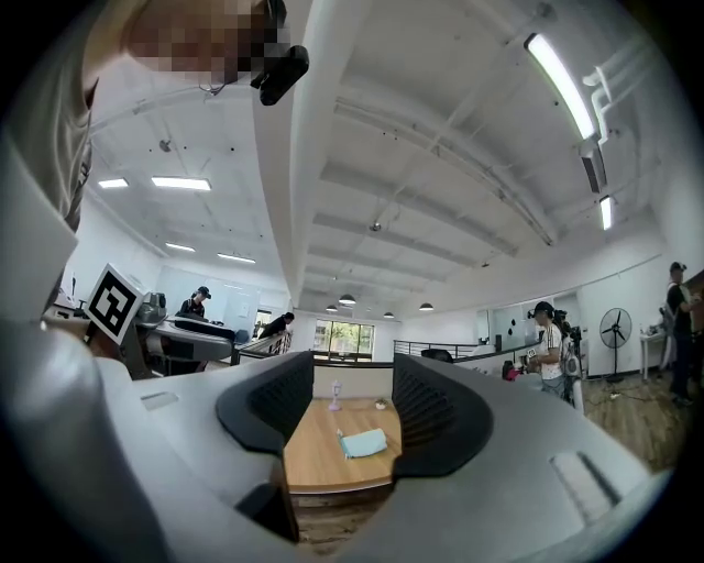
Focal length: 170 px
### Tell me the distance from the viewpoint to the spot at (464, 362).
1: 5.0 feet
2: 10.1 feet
1

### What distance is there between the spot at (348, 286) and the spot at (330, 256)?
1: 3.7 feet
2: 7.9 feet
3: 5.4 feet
2

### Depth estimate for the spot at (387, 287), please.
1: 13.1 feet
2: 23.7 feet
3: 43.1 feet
2

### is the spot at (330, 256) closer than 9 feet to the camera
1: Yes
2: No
2

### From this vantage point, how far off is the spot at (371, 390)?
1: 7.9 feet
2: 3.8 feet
2

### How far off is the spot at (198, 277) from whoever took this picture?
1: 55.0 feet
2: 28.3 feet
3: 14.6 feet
3

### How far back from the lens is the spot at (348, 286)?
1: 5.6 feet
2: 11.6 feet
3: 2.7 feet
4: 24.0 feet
4

